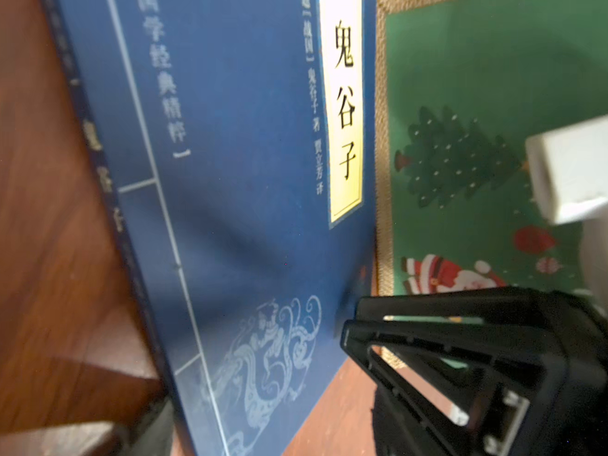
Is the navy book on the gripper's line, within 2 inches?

No.

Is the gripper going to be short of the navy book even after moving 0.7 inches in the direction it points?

Yes.

